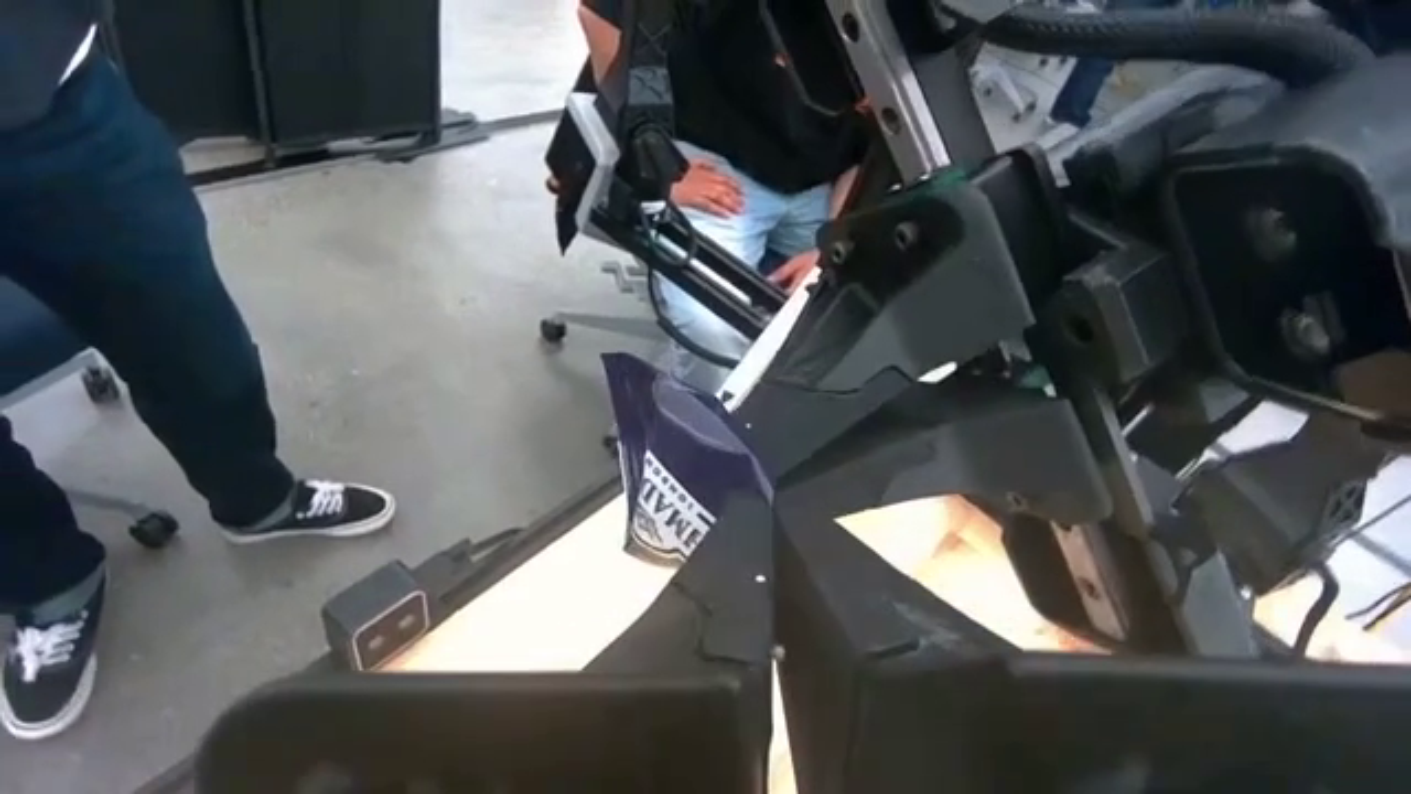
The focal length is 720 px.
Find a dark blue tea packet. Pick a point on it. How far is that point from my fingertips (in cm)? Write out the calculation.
Where the fingertips would meet: at (768, 524), depth ~ 10.9 cm
Dark blue tea packet: at (688, 462), depth ~ 12.3 cm
Ahead = object depth - fingertip depth = 12.3 - 10.9 = 1.4 cm
Right of the fingertips ~ -1.2 cm
Down from the fingertips ~ -0.8 cm
Distance = sqrt(ahead**2 + right**2 + down**2) = sqrt(1.4**2 + (-1.2)**2 + (-0.8)**2) = 2.0 cm
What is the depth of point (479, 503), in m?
1.47
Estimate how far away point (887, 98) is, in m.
0.15
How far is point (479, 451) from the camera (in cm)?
156.2
